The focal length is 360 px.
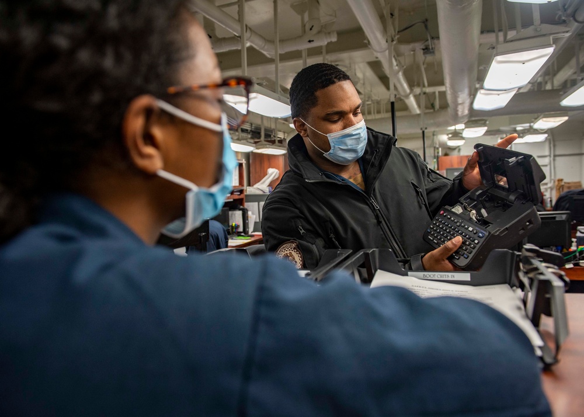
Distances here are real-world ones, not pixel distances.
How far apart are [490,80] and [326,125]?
1759mm

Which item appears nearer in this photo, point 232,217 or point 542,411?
point 542,411

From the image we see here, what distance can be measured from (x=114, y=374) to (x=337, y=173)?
1.28m

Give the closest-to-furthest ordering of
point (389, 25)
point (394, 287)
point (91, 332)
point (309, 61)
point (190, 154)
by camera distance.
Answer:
point (91, 332) < point (394, 287) < point (190, 154) < point (389, 25) < point (309, 61)

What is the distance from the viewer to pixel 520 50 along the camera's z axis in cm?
208

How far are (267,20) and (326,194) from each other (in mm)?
3422

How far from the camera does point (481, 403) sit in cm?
31

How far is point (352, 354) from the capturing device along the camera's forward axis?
30cm

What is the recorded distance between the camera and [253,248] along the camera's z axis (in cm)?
114

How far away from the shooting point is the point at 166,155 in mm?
454

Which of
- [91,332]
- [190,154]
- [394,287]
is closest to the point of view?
[91,332]

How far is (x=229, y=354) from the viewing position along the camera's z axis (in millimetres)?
290

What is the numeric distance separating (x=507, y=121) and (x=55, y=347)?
10.3m

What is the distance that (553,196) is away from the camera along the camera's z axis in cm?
930

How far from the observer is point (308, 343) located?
298 mm

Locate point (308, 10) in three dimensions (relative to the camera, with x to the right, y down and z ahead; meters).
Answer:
(0.15, -1.80, 3.27)

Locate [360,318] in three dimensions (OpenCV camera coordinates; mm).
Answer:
(61, 98, 321)

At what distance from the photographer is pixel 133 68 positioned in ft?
1.27

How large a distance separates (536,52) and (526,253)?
2033 mm

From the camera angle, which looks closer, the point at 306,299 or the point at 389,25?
the point at 306,299

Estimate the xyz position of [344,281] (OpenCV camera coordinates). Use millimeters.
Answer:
(51, 71, 350)

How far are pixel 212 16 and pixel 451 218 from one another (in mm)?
2508

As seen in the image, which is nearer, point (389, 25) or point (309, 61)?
point (389, 25)
